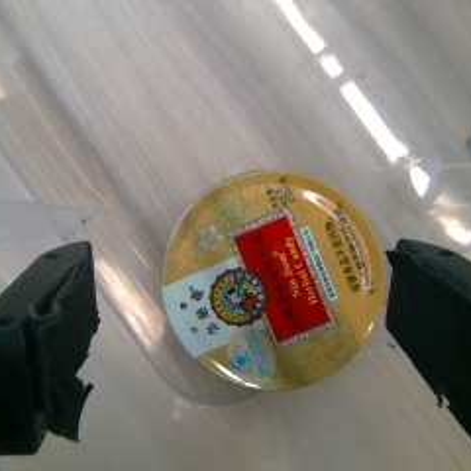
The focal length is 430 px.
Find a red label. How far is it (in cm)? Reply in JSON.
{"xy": [267, 244], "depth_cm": 13.2}
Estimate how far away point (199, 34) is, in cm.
15.9
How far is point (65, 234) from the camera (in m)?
0.16
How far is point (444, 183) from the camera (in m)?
0.16
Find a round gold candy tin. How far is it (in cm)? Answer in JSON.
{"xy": [273, 279], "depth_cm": 13.2}
